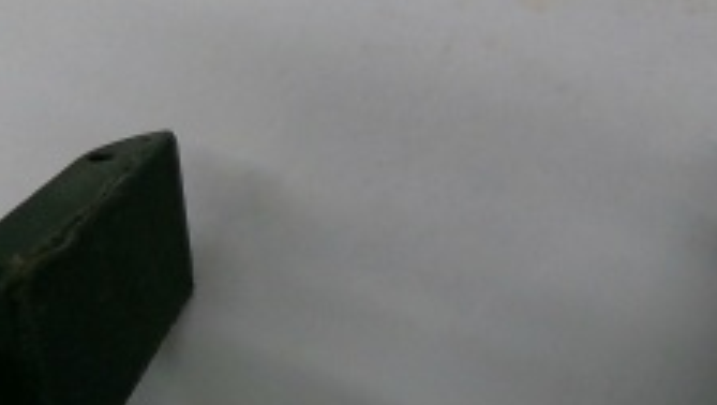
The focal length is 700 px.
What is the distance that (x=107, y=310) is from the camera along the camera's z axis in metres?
0.07

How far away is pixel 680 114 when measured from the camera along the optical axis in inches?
4.29

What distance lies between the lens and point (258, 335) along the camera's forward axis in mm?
102

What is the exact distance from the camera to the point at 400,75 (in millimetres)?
116

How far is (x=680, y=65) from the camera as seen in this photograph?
11.2cm

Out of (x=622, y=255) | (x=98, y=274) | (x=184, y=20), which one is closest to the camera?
(x=98, y=274)

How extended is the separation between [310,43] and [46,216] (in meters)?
0.06

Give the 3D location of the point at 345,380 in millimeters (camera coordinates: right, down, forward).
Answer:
(-1, 24, 99)

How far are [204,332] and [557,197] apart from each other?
0.06 metres

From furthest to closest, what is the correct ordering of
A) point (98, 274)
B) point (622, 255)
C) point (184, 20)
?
1. point (184, 20)
2. point (622, 255)
3. point (98, 274)

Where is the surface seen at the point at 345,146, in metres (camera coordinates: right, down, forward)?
(-0.002, -0.009, 0.112)

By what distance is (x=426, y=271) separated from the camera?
103mm

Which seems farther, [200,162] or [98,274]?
[200,162]

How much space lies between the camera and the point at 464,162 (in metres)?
0.11

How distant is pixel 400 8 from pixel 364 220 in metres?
0.04

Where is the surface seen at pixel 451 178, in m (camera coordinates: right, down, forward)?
(0.015, -0.004, 0.108)

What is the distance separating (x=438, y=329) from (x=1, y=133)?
7.6cm

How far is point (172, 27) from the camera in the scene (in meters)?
0.12

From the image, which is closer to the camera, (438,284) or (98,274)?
(98,274)

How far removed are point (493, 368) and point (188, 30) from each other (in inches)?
2.96

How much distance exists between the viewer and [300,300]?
0.339ft

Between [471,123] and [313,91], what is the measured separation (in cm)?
2.6
